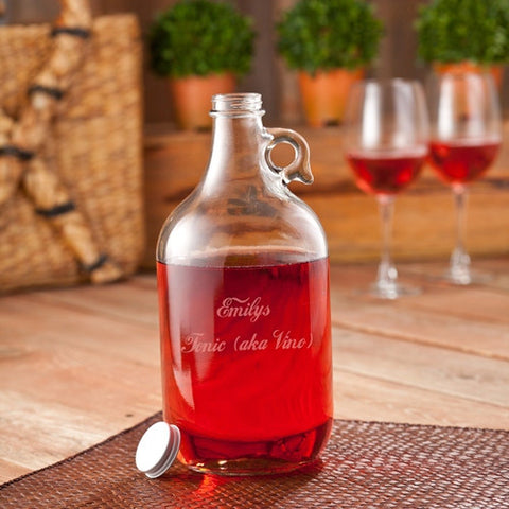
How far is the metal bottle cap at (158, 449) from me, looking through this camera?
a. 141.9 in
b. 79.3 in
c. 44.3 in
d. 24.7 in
c. 44.3 in
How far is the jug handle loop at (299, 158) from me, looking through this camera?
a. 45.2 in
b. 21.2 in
a. 45.2 in
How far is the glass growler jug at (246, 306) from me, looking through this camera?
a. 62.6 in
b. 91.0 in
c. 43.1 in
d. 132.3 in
c. 43.1 in
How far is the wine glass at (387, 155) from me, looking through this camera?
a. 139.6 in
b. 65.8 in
b. 65.8 in
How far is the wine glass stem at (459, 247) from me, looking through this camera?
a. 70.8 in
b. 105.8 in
a. 70.8 in
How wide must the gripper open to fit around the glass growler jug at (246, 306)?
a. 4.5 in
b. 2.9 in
a. 4.5 in
